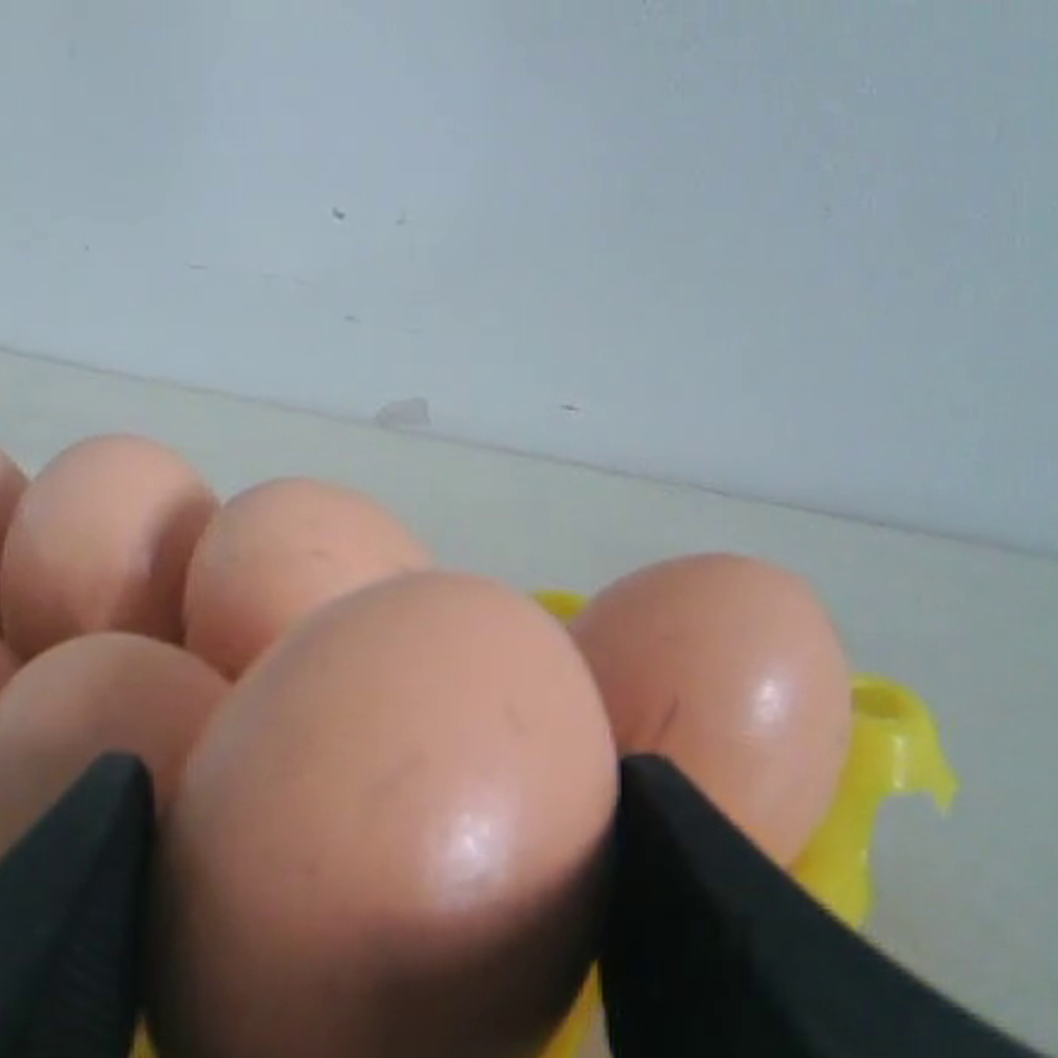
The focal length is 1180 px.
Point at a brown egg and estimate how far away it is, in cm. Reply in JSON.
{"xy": [387, 826], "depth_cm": 9.4}
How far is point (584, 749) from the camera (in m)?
0.106
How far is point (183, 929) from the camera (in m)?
0.100
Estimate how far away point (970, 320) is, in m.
0.258
